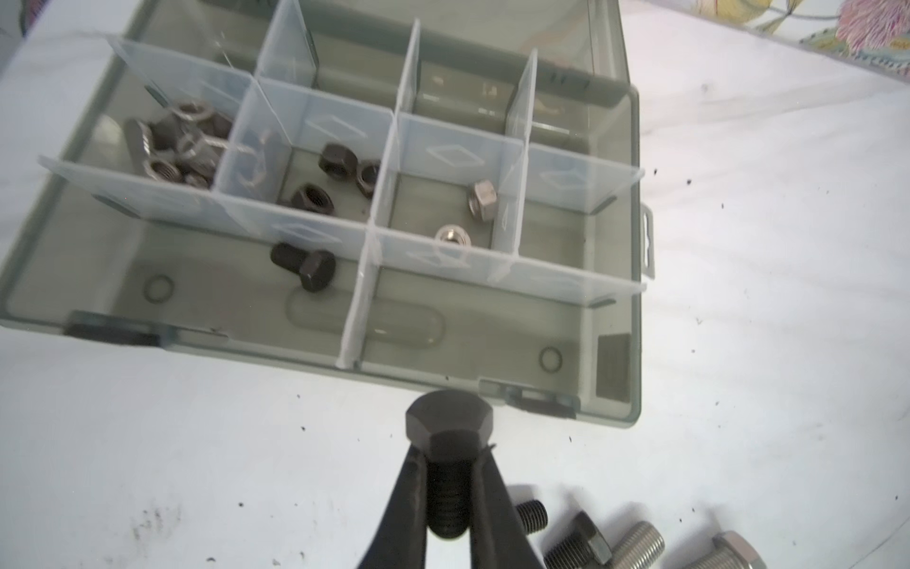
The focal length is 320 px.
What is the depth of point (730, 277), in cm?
24.4
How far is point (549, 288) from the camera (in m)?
0.194
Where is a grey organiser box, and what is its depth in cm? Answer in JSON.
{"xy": [510, 318], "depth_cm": 21.1}
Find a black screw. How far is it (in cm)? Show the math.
Pixel: (314, 265)
Edge pixels: (273, 263), (333, 274)
Size in the image = √((333 - 273)² + (274 - 263)²) = 61 px
True size ≈ 3.6 cm
Distance from the camera = focal length · true size / size in the image = 320 · 3.6 / 61 = 18.9 cm
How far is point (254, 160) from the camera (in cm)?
17.5
